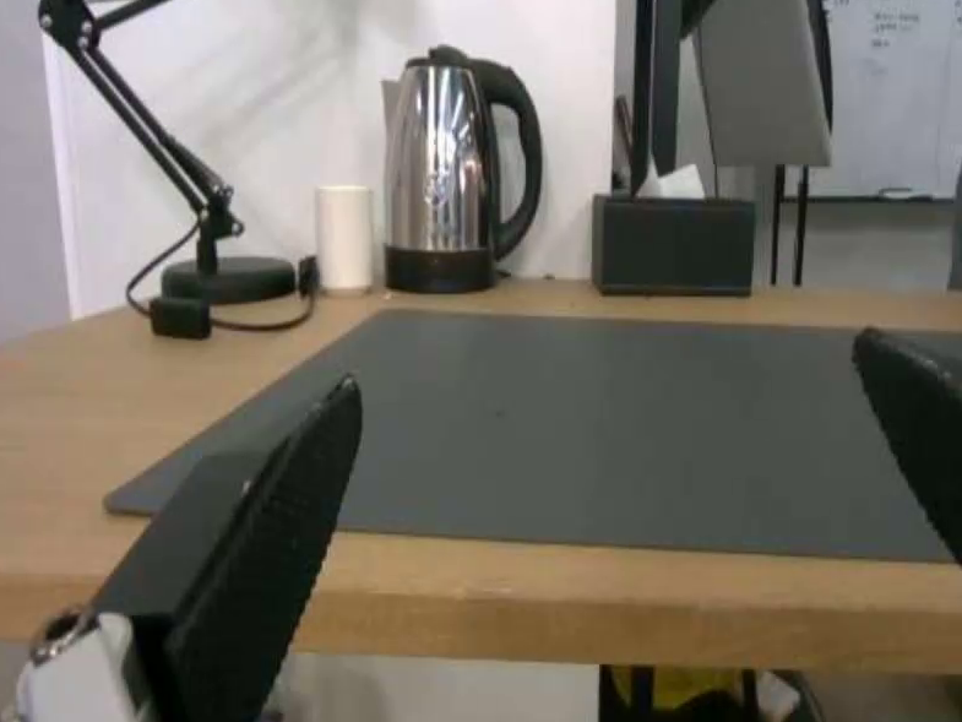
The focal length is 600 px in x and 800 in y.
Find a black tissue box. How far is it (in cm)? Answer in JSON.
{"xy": [655, 245], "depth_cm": 76.4}
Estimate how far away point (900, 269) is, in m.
2.849
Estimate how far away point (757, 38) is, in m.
1.783
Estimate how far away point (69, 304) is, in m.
0.949
